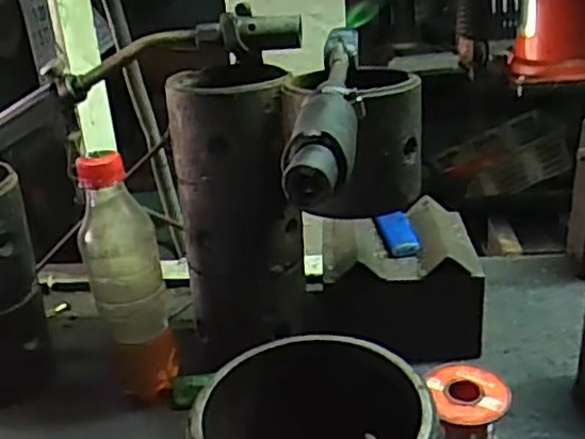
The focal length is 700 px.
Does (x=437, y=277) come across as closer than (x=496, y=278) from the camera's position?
Yes

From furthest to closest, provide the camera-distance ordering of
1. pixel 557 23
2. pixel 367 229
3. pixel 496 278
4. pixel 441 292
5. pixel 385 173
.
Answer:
1. pixel 557 23
2. pixel 496 278
3. pixel 367 229
4. pixel 441 292
5. pixel 385 173

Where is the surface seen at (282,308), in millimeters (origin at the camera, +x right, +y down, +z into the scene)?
(-7, 67, 526)

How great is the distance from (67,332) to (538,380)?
1.332 feet

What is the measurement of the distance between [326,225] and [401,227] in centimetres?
7.0

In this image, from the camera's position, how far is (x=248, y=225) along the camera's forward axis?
485 mm

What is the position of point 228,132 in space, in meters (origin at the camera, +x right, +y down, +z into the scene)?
(-0.042, -0.057, 0.461)

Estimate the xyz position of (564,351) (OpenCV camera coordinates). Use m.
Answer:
(0.212, 0.103, 0.557)

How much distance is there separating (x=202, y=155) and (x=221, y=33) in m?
0.104

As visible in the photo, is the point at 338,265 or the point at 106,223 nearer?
the point at 106,223

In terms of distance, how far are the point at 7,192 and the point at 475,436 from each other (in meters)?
0.354

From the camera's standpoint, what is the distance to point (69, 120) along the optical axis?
0.582 m

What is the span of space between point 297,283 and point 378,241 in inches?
3.53

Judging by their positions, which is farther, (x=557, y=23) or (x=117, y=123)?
(x=557, y=23)

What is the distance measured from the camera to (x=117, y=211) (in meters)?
0.487

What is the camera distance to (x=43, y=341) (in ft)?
1.814

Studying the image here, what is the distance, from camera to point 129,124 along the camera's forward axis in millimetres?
658

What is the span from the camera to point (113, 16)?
61.6 centimetres

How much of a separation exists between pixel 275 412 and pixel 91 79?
12.67 inches

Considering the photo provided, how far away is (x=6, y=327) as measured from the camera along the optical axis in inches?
20.59

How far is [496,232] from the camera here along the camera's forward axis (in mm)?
1016

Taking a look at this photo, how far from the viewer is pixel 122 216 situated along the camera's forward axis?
1.602ft

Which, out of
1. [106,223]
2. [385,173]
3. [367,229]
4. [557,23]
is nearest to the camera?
[385,173]
